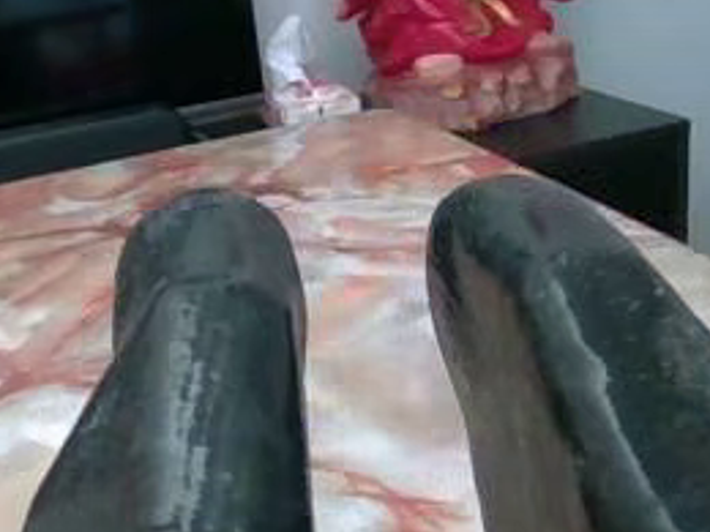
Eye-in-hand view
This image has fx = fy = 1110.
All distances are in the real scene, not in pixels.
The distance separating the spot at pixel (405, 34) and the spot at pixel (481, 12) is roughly 99 millimeters.
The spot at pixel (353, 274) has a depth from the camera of 503 millimeters.
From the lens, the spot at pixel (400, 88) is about 1323 millimeters away.
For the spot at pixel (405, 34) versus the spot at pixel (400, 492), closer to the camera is the spot at pixel (400, 492).
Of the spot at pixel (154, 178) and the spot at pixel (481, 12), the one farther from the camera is the spot at pixel (481, 12).
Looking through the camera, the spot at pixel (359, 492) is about 333 millimeters away.
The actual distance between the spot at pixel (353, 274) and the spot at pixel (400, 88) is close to 850 millimeters.
